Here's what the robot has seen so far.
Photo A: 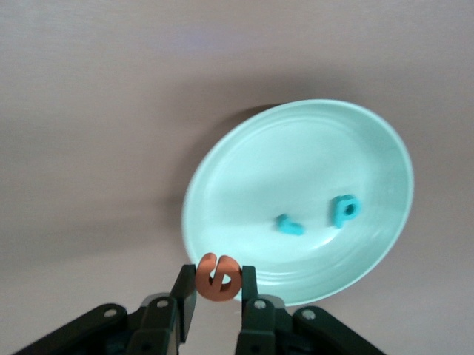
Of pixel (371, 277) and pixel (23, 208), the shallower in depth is pixel (23, 208).
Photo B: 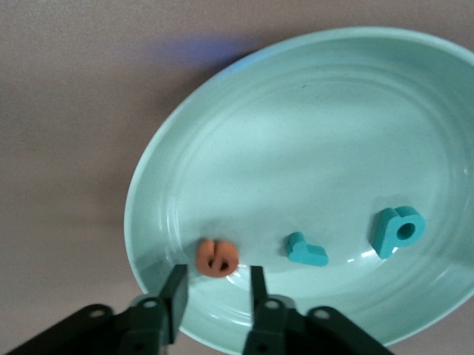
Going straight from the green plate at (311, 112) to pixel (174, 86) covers 6.5 centimeters.
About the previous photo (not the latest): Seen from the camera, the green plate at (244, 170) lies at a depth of 23.9 centimeters.
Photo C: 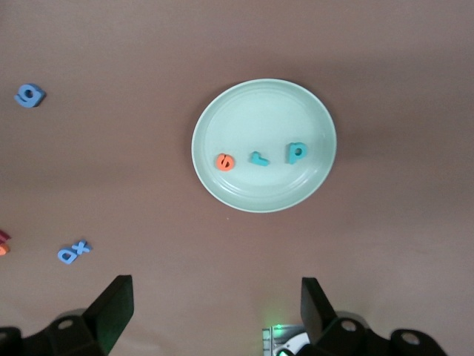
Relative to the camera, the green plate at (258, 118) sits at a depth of 39.4 centimeters.
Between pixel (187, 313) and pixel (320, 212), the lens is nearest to pixel (320, 212).
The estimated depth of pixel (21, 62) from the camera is 36.0 centimeters.
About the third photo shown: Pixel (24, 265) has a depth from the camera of 52.6 centimeters.
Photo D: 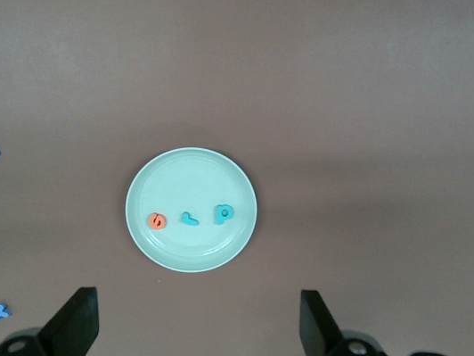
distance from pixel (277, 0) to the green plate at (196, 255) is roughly 40.4 centimeters
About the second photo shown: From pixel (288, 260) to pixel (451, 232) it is 9.6 centimeters.
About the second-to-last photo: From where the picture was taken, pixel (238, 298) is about 57.9 centimeters away.
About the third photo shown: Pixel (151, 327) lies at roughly 62.3 centimeters from the camera.
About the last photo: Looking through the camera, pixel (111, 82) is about 49.4 centimeters away.
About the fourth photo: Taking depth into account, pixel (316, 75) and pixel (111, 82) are 30.4 centimeters apart.
